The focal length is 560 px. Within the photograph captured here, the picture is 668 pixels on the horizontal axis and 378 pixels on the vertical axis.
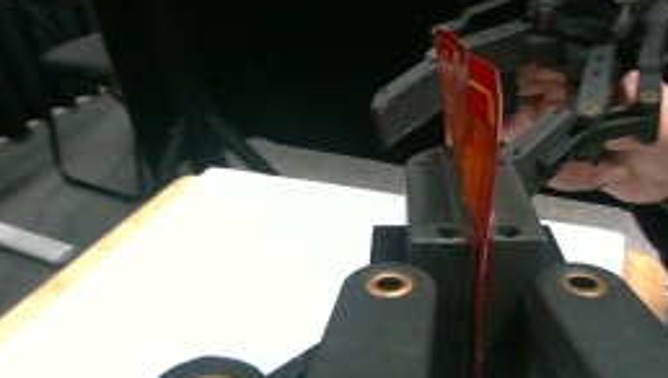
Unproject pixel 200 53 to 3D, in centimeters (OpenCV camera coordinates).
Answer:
(-36.7, -38.3, 162.3)

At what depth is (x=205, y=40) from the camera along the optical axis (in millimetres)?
1605

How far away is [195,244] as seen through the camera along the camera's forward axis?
620 millimetres

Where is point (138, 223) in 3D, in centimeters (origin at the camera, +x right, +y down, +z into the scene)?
(-22.4, 4.0, 68.5)

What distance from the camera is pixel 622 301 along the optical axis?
2.55 inches

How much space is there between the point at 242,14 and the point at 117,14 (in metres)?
0.311

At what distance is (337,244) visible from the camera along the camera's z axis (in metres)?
0.588

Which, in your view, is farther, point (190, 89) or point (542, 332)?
point (190, 89)

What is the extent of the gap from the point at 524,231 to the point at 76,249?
1.825m

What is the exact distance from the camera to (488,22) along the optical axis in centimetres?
27.5

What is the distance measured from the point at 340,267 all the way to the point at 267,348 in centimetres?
11.1

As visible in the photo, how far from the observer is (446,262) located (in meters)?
0.079

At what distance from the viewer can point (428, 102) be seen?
265 mm

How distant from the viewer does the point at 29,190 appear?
2.076 m

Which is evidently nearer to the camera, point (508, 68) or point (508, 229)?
point (508, 229)

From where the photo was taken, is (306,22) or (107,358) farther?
(306,22)

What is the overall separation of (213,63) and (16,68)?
1215mm
